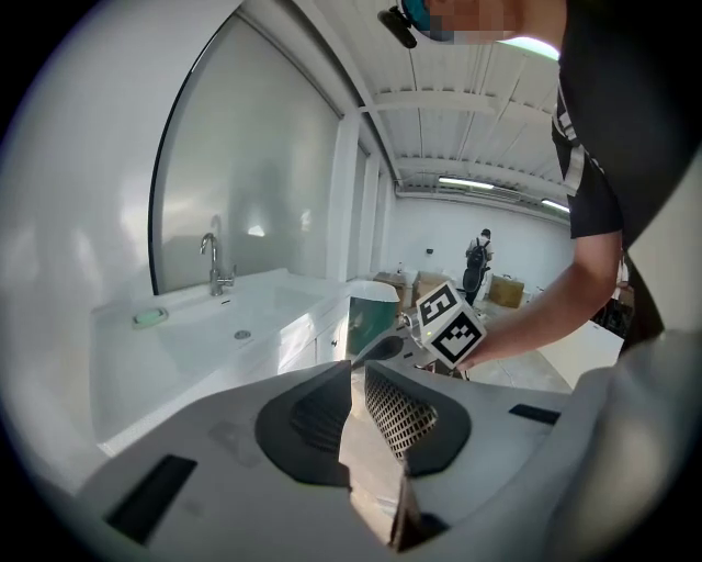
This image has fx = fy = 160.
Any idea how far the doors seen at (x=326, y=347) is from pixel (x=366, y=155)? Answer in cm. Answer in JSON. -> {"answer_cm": 279.3}
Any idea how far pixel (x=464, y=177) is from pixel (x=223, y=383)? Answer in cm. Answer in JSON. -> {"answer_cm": 408.6}
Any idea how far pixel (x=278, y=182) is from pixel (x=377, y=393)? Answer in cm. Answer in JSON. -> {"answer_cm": 124.7}
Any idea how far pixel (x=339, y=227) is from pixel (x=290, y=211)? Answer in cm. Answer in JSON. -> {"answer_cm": 63.7}
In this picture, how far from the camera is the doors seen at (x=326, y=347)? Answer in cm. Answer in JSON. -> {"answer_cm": 69.1}
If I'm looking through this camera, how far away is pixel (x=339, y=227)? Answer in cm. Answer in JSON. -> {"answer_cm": 168.0}
